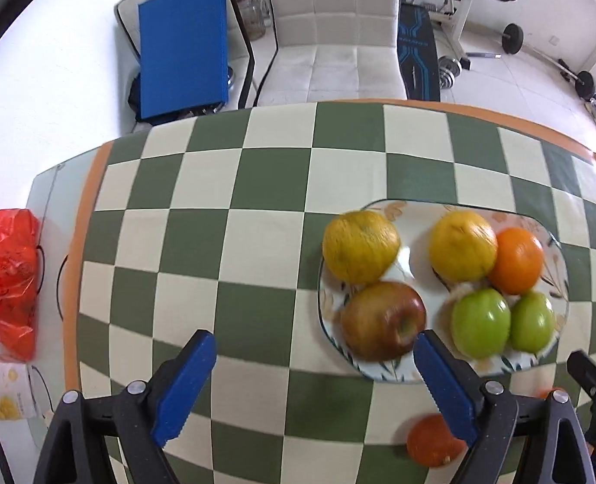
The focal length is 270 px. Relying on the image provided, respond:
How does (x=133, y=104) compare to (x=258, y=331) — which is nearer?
(x=258, y=331)

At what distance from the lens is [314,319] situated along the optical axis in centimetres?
23.7

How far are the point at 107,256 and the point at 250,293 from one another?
0.708 feet

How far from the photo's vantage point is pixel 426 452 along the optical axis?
0.492 ft

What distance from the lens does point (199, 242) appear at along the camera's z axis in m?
0.272

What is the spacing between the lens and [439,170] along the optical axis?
25.2 cm

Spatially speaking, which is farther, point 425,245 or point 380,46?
point 380,46

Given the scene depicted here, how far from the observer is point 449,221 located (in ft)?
0.580

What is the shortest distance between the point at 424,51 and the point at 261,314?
4.736ft

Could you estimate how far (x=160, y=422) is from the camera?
60 millimetres

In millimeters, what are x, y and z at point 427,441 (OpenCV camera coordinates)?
(106, 166, 156)

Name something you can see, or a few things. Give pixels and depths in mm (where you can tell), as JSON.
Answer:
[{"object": "red plastic bag", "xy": [2, 275]}, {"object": "floral oval plate", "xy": [556, 275]}, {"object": "red apple", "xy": [383, 320], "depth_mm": 165}, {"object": "white chair", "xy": [333, 33], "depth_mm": 665}, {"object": "blue panel", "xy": [182, 46], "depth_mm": 566}, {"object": "reddish-orange fruit", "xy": [433, 441], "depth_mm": 152}]

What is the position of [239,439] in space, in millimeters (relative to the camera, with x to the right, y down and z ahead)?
(-65, 204, 217)

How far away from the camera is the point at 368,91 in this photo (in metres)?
0.641

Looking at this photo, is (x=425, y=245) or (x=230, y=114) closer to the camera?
(x=425, y=245)

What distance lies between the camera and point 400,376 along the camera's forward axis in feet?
0.621

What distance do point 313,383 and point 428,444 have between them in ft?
0.402

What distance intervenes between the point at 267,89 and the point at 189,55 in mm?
265
